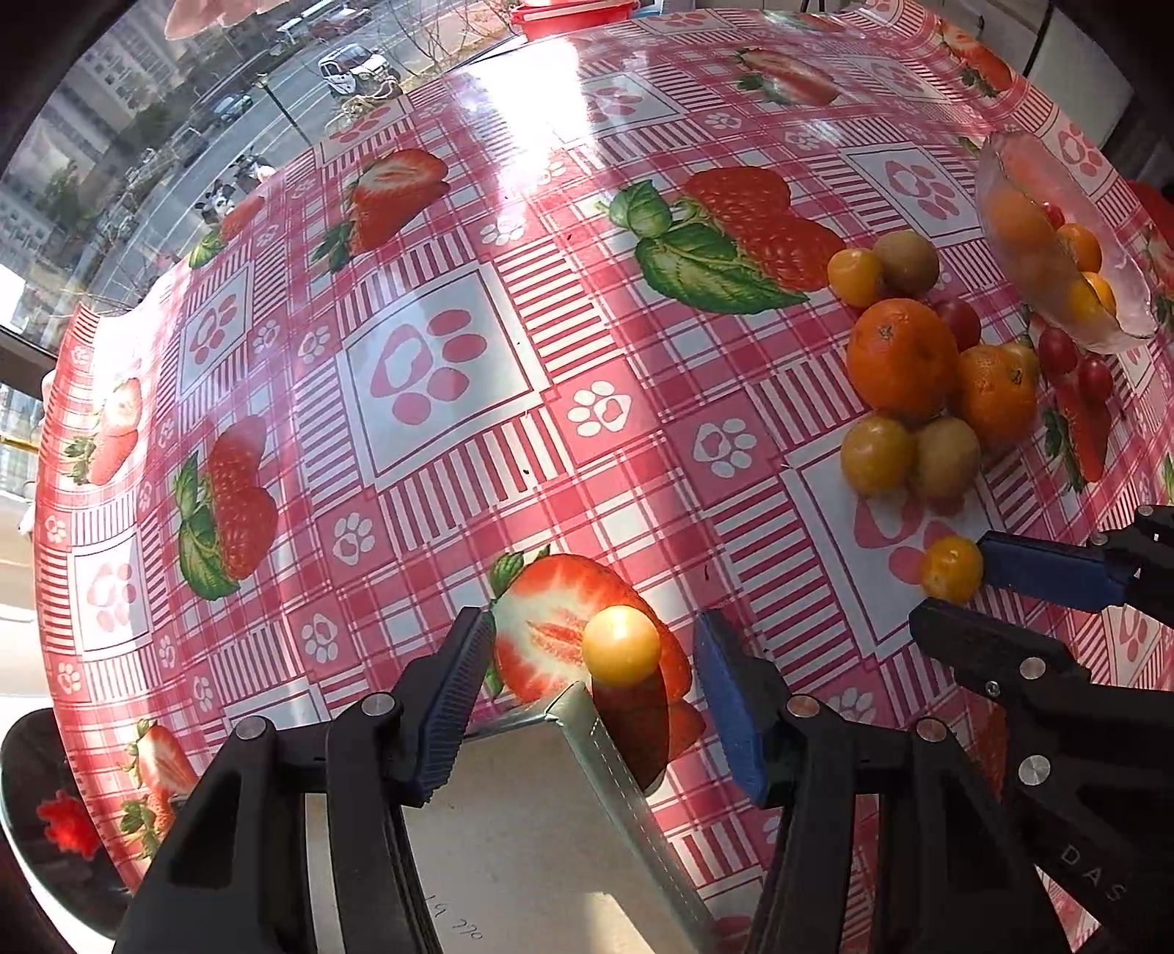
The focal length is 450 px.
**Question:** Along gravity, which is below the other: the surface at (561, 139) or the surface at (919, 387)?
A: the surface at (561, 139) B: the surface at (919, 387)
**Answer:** A

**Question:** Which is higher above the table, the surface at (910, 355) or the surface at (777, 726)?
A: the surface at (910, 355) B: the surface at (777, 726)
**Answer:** B

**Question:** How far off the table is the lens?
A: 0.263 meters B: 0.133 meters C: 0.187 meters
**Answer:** B

